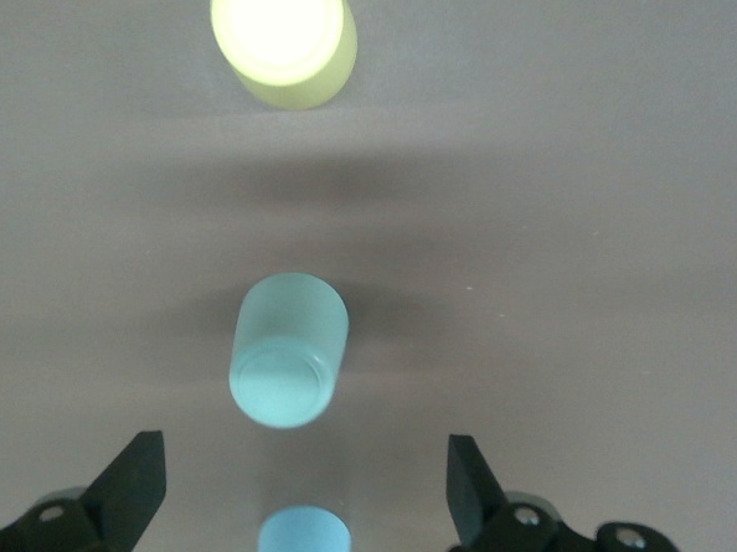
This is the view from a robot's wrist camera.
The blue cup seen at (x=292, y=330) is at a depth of 26.0cm.
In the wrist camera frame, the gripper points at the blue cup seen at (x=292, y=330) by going up.
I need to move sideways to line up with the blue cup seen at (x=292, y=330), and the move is 1.6cm to the left.
